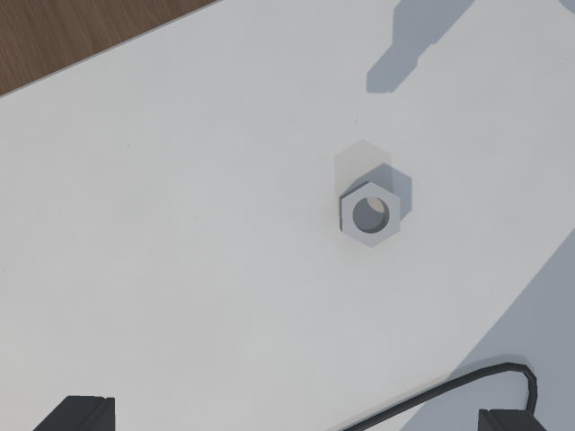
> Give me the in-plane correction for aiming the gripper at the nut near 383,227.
4.7 cm right, 2.9 cm up.
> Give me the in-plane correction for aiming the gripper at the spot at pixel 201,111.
5.6 cm left, 9.4 cm up.
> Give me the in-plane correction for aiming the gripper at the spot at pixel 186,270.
6.7 cm left, 0.1 cm up.
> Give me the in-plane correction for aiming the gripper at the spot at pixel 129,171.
9.9 cm left, 6.0 cm up.
